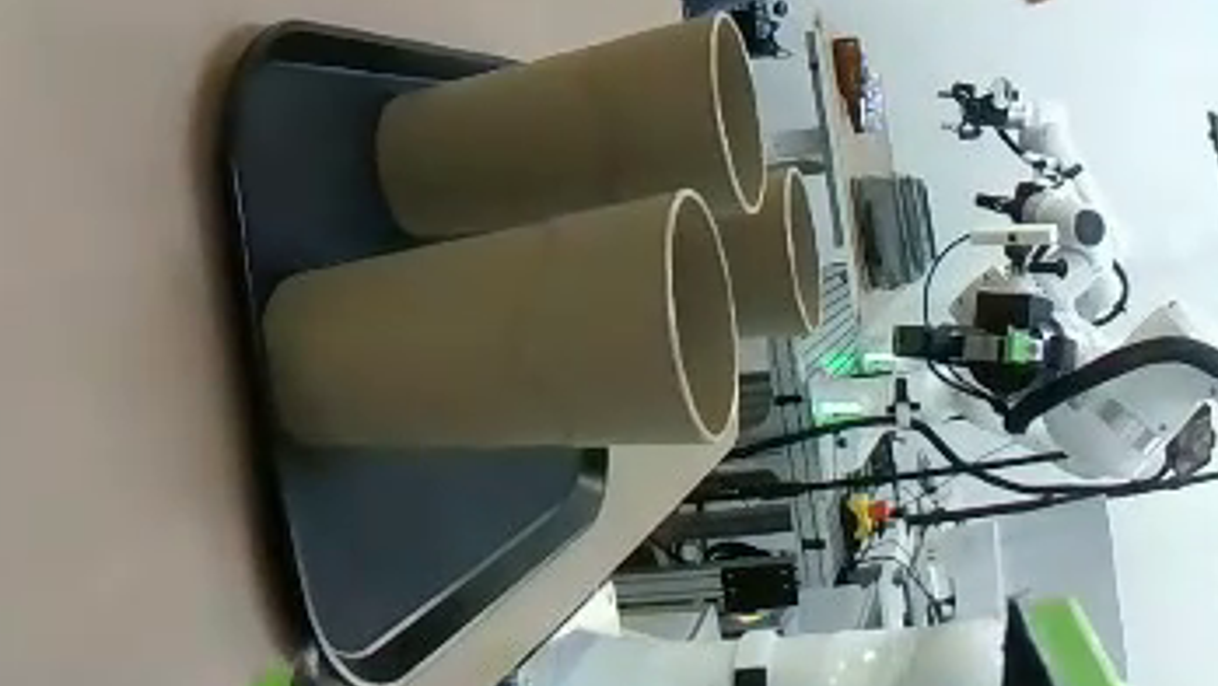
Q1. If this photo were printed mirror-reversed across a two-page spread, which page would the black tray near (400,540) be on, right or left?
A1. right

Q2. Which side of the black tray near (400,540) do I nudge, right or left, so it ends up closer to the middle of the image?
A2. left

